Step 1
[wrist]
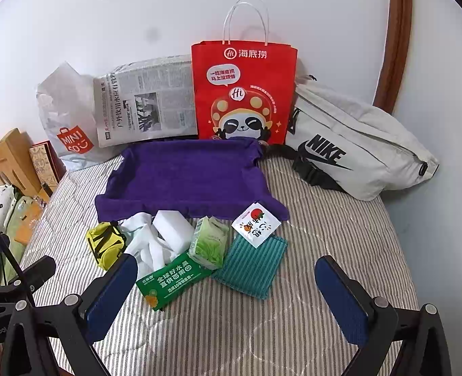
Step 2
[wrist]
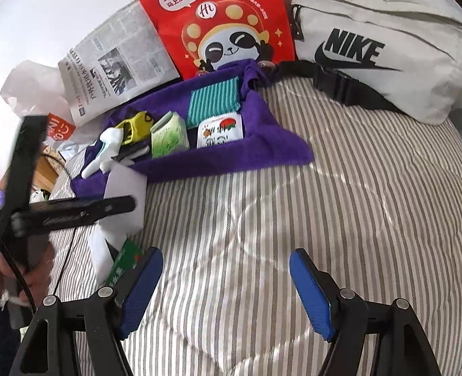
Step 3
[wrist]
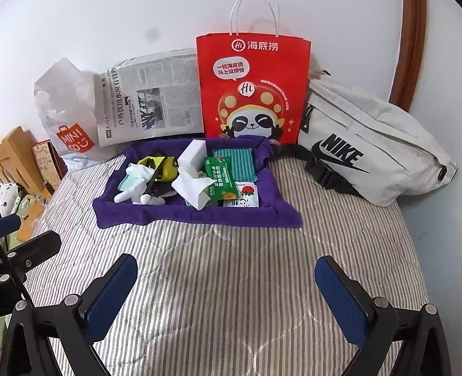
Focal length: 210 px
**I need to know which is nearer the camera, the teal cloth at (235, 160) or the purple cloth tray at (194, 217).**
The purple cloth tray

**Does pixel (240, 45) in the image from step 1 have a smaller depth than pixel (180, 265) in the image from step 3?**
Nope

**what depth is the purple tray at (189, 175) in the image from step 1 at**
0.476 m

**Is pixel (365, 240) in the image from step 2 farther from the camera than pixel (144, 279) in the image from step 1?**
Nope

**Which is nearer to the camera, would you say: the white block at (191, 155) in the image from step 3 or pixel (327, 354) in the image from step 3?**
Pixel (327, 354) in the image from step 3

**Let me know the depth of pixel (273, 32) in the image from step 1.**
0.417 m

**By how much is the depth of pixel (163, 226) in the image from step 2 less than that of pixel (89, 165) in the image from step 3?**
0.262 m

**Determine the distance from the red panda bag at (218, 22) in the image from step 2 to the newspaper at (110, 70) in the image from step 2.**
0.251 m

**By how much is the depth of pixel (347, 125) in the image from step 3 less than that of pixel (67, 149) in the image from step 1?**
0.067 m

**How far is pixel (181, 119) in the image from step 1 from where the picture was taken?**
0.496 m

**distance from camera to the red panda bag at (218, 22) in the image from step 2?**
0.269 m

